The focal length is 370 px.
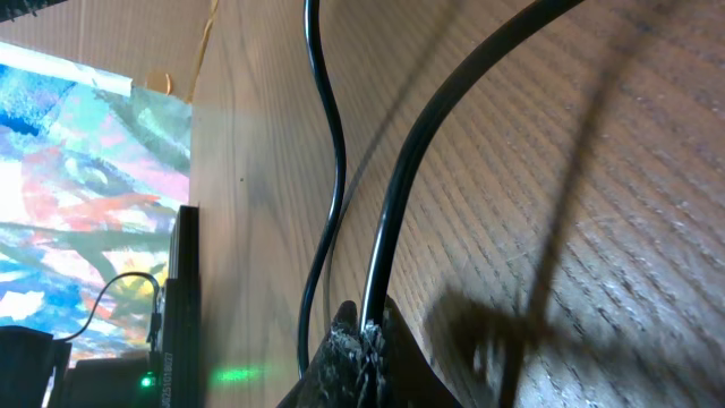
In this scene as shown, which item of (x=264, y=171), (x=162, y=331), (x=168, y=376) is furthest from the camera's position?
(x=162, y=331)

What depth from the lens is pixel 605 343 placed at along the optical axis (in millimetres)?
63

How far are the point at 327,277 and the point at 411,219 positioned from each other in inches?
2.08

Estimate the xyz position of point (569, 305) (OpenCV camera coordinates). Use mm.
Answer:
(40, 19, 69)

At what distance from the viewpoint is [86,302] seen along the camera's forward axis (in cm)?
107.2

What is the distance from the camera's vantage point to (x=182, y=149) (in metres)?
0.808

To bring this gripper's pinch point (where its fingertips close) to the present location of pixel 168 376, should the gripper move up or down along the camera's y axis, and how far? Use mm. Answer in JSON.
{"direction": "down", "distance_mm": 108}

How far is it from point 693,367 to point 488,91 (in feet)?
0.222

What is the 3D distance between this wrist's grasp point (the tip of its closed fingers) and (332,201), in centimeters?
6.3

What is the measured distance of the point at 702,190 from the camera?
0.055 meters

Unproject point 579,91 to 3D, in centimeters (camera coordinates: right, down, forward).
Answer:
(4.4, -2.2, 7.4)

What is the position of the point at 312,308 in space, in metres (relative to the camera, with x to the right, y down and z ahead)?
(-0.020, 0.045, 0.155)

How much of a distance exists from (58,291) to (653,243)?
1.327 meters

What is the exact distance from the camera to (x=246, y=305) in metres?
0.233

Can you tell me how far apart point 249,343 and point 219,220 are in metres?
0.153

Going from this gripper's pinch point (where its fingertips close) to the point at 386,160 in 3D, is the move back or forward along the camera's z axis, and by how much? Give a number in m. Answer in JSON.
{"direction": "forward", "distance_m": 0.031}

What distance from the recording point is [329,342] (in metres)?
0.074

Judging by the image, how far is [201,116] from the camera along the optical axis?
1.827ft

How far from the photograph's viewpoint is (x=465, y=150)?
0.097 meters

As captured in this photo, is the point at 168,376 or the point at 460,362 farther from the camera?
the point at 168,376

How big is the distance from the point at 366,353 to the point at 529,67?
7.2 cm

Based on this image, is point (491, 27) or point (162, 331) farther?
point (162, 331)

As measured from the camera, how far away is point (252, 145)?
0.915 ft

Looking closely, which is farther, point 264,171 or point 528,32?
point 264,171

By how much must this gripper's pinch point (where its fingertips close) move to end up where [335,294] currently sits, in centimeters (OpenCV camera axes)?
(-0.9, 0.0, 4.6)

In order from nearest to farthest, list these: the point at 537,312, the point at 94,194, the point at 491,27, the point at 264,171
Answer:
1. the point at 537,312
2. the point at 491,27
3. the point at 264,171
4. the point at 94,194

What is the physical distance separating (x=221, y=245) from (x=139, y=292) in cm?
91.2
